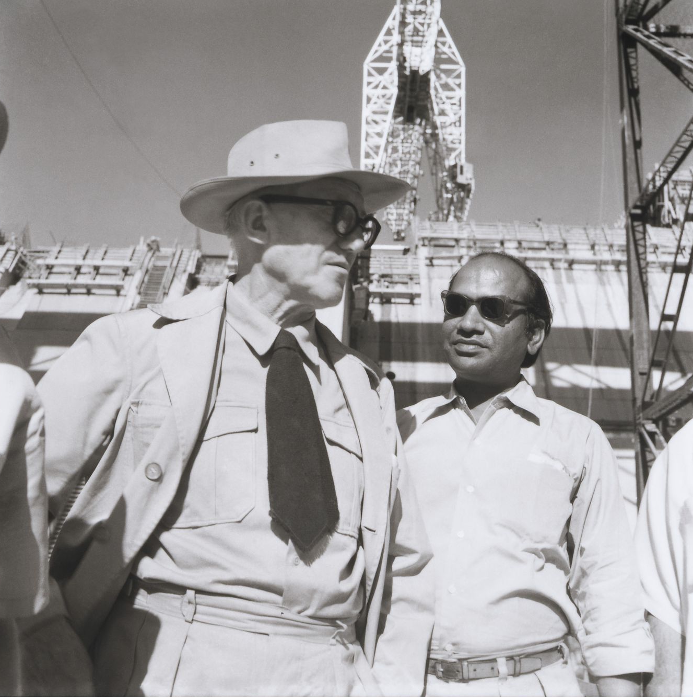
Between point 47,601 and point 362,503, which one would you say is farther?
point 362,503

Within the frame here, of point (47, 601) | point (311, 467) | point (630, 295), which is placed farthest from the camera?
point (630, 295)

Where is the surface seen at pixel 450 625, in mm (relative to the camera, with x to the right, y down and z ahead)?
(362, 956, 2325)

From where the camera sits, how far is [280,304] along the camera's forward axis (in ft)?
7.82

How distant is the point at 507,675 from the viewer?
2.29 m

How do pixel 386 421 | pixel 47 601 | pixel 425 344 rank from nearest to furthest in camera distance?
pixel 47 601
pixel 386 421
pixel 425 344

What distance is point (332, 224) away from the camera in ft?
7.66

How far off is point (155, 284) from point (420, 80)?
32.0ft

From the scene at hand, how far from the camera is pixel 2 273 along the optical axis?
13.6 m

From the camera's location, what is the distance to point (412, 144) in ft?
83.5

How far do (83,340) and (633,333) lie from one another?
12.2 meters

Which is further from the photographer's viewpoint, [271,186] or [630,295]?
[630,295]

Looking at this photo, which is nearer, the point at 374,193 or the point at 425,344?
the point at 374,193

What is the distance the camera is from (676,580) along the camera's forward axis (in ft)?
7.79

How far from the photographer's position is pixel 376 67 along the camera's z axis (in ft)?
71.3

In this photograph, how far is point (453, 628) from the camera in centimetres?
232

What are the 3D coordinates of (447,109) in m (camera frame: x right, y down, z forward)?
(3.33, -7.88, 22.00)

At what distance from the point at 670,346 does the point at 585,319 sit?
668 centimetres

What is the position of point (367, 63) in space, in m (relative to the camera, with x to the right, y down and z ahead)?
(0.53, -7.24, 16.94)

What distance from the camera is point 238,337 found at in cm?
236

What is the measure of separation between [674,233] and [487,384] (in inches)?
743

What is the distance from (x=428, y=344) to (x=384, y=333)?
114 cm

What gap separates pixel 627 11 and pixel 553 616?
12423 millimetres
